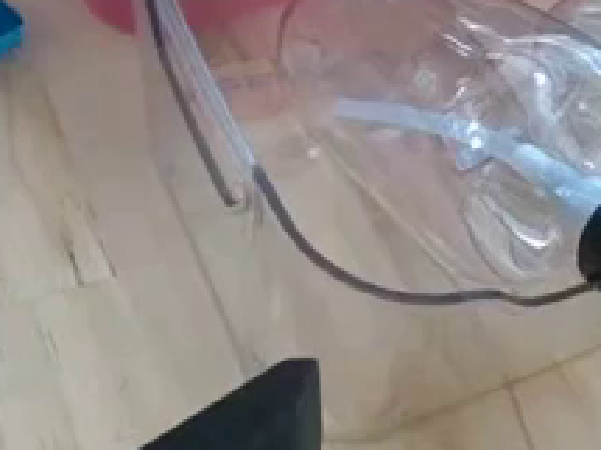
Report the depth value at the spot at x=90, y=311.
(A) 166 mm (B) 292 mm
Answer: B
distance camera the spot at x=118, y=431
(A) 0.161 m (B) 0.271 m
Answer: B
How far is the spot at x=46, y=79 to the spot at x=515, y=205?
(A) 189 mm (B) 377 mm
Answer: A
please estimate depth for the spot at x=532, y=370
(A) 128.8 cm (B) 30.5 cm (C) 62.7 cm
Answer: B
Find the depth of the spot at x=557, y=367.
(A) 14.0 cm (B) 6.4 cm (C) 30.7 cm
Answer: C
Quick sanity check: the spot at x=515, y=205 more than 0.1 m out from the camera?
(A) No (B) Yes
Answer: B
